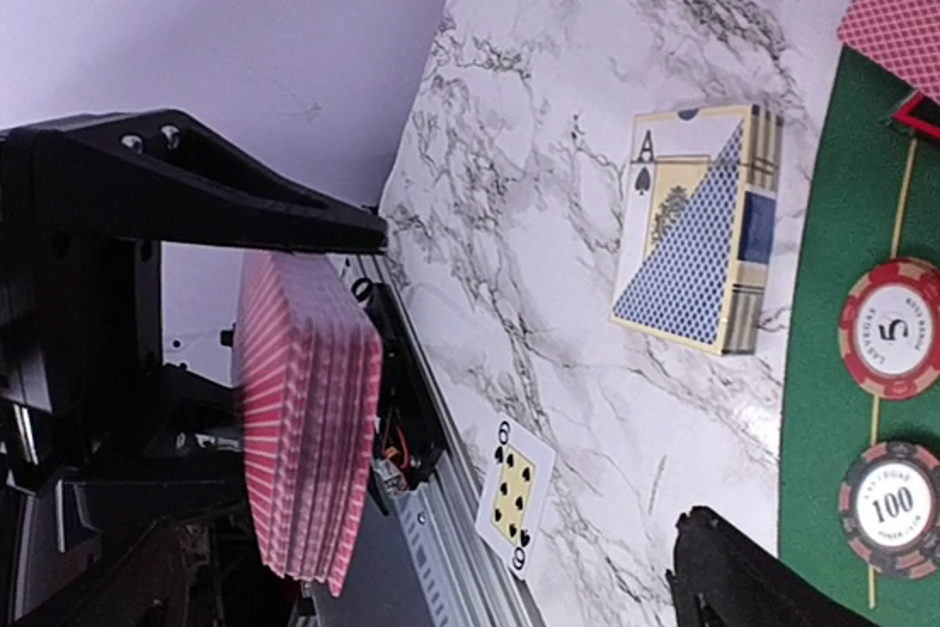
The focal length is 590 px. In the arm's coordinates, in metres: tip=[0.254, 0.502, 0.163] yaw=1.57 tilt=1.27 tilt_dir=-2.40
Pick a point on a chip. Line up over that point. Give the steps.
Chip: at (899, 333)
Where the gripper would land: (834, 471)
Offset right in the image ≈ 0.034 m
Offset up in the image ≈ 0.039 m
Image right, in the arm's axes = (cos(yaw), sin(yaw)) = (cos(1.57), sin(1.57)) = (0.001, 1.000)
Image up, in the arm's axes = (-sin(yaw), cos(yaw)) = (-1.000, 0.001)
Move = offset right × image right + offset up × image up = 0.034 × (0.001, 1.000) + 0.039 × (-1.000, 0.001) = (-0.039, 0.034) m
Target = tip + move = (0.254, 0.502) + (-0.039, 0.034) = (0.215, 0.536) m
Distance to move = √((-0.039)² + 0.034²) = 0.052 m
Already lined up (within 0.02 m)? 0.052 ≥ 0.02, so no
